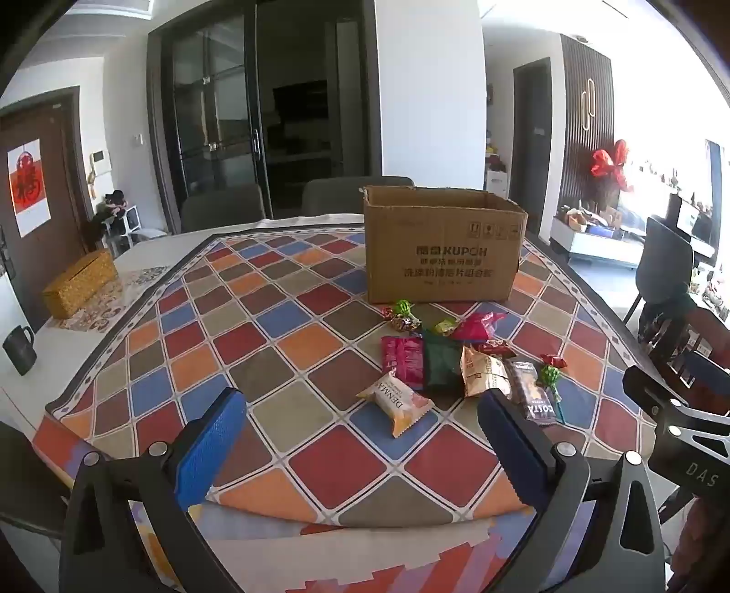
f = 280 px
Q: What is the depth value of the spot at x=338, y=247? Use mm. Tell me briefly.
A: Measured from the camera, the spot at x=338, y=247 is 615 mm away.
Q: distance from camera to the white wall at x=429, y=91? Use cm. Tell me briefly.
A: The z-distance from the camera to the white wall at x=429, y=91 is 112.0 cm.
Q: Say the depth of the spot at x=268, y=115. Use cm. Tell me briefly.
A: The spot at x=268, y=115 has a depth from the camera of 229.3 cm.
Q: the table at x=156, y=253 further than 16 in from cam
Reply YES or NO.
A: YES
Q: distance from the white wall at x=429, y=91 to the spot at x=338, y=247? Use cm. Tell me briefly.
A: As the crow flies, the white wall at x=429, y=91 to the spot at x=338, y=247 is 120.4 cm.
